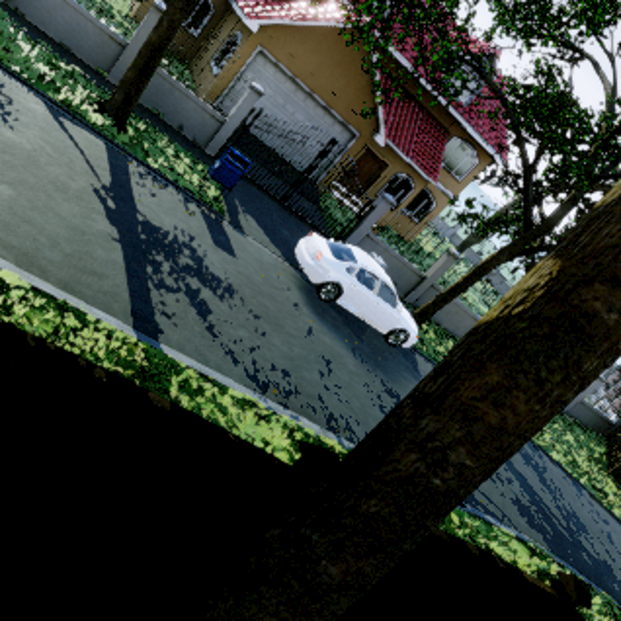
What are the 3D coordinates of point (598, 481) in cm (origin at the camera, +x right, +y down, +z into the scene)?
(1103, 663, 2470)

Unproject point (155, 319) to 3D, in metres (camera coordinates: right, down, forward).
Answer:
(-2.49, 0.15, 9.77)

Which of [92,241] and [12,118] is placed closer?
[92,241]

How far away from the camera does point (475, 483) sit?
2.63 meters

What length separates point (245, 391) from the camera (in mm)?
10047

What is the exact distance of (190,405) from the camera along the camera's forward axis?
8624mm

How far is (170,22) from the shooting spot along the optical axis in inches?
559

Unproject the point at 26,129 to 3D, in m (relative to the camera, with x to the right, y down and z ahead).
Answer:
(-5.35, -3.37, 11.47)

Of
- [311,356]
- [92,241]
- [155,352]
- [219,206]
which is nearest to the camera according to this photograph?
[155,352]

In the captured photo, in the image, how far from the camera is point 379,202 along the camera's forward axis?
2159cm

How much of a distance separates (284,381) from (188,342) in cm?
222

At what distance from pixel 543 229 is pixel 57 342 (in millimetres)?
16875

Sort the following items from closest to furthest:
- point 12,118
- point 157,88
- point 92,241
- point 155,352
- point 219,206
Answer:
1. point 155,352
2. point 92,241
3. point 12,118
4. point 219,206
5. point 157,88

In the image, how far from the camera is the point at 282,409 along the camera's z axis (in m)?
10.6

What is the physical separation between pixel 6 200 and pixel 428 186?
88.1 feet

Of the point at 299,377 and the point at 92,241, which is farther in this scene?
the point at 299,377

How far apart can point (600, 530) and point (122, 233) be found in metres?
17.1

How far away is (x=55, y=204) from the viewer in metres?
10.2

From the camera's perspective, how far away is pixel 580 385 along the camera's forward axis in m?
2.44

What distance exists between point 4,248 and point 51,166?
3.33 m

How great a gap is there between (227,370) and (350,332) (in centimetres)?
662

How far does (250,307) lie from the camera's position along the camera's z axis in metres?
12.9

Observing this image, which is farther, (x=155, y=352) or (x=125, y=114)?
(x=125, y=114)
